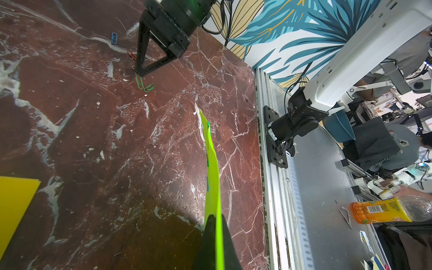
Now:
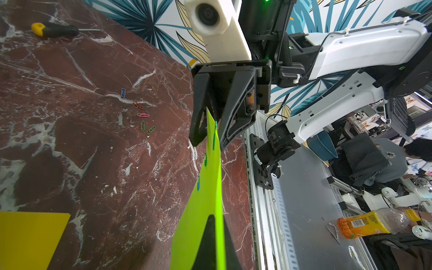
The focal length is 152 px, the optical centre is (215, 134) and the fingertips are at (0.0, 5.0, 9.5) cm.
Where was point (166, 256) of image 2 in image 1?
[165, 236]
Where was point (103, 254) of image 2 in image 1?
[85, 232]
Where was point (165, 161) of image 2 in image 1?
[167, 126]
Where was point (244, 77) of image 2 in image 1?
out of view
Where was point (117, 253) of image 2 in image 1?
[104, 231]
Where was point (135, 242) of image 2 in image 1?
[128, 218]
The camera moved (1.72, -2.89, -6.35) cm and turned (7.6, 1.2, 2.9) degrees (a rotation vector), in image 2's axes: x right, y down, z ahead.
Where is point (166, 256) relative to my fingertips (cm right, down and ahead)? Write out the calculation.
In image 1: (165, 236)
Lens distortion: small, but non-square pixels can throw off triangulation
Estimated depth ≈ 24.8 cm
Right of the camera ≈ -8.1 cm
Down from the camera ≈ 18.8 cm
Offset = (right, down, depth) - fingertips = (-8.1, 18.8, 24.8) - (0.0, 5.0, 9.5) = (-8.1, 13.8, 15.3) cm
Would the fingertips close on that exact spot? no
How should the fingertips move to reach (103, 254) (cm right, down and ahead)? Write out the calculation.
In image 1: (85, 232)
Lens distortion: small
Corrected for the turn = (85, 232) rotated by (-7.6, -1.2, -2.9) degrees = (71, 274)
Shift in x = 71 - 103 = -32 px
Pixels from centre = 71 - 215 = -144 px
Depth = (focal length × move right - pixels from centre × move ahead) / shift = (152 × 1.72 - (-144) × (-6.35)) / (-32) = (261.44 - 914.4) / (-32) = -652.96 / (-32) = 20.4 cm
Right of the camera ≈ -15.2 cm
Down from the camera ≈ 15.3 cm
Offset = (right, down, depth) - fingertips = (-15.2, 15.3, 20.4) - (0.0, 5.0, 9.5) = (-15.2, 10.3, 10.9) cm
Would the fingertips close on that exact spot? no
